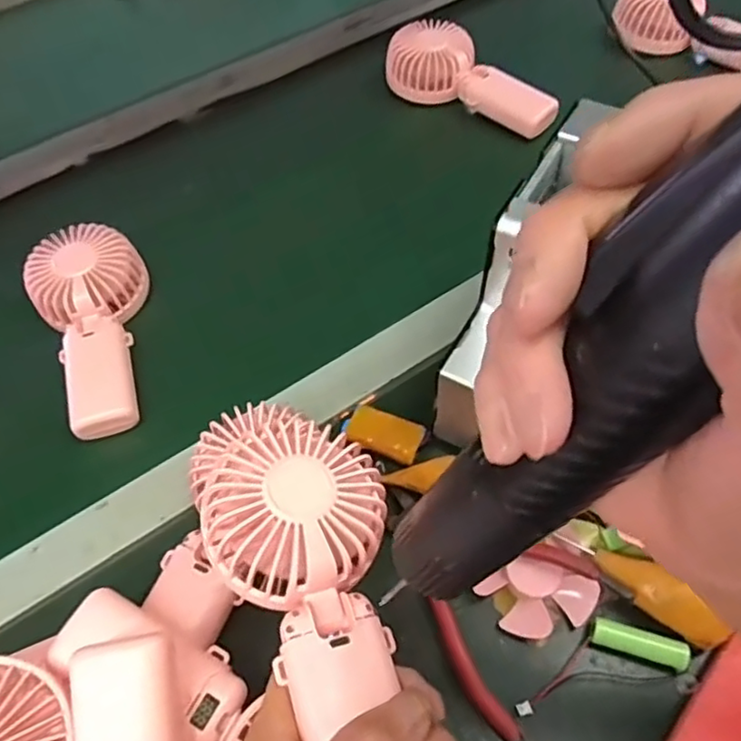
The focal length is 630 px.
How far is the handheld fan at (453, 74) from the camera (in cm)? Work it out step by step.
Edges: (386, 51), (559, 104)
True size ≈ 17.7 cm
Size in the image = sqrt((559 - 386)^2 + (104 - 51)^2) = 181 px
Depth = focal length * true size / size in the image = 630 * 17.7 / 181 = 61.6 cm
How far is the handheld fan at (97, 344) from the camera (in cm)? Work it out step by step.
Edges: (67, 227), (133, 428)
True size ≈ 15.8 cm
Size in the image = sqrt((133 - 67)^2 + (428 - 227)^2) = 212 px
Depth = focal length * true size / size in the image = 630 * 15.8 / 212 = 47.0 cm
